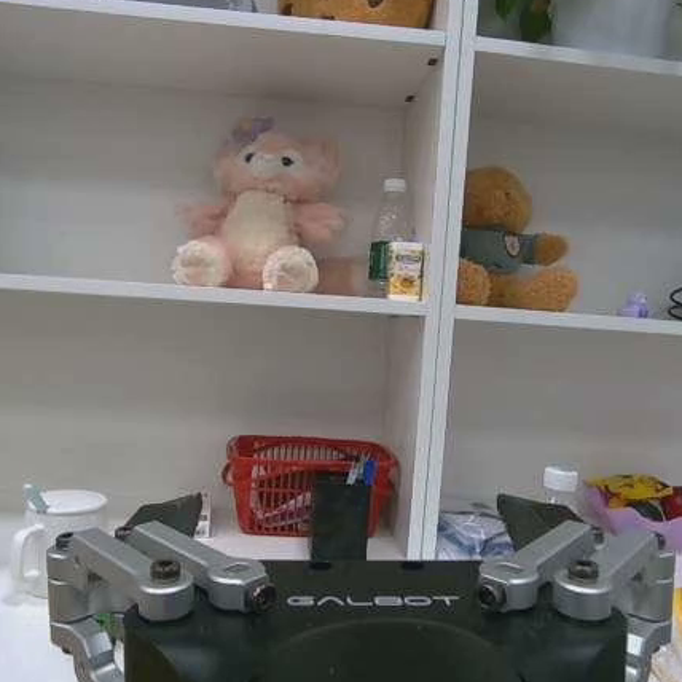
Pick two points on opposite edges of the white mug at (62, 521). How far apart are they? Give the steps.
Real size ≈ 12.1 cm
Edges: (13, 577), (89, 491)
Apparent size = √((89 − 13)² + (577 − 491)²) = 115 px
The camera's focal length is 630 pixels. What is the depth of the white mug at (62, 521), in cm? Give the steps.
Distance from the camera = focal length × real size ÷ apparent size = 630 × 12.1 ÷ 115 = 66.3 cm
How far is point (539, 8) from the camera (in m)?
0.92
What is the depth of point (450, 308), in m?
0.82
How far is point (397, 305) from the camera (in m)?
0.81
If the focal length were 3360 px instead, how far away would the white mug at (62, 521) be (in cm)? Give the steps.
Distance from the camera = focal length × real size ÷ apparent size = 3360 × 12.1 ÷ 115 = 353.5 cm
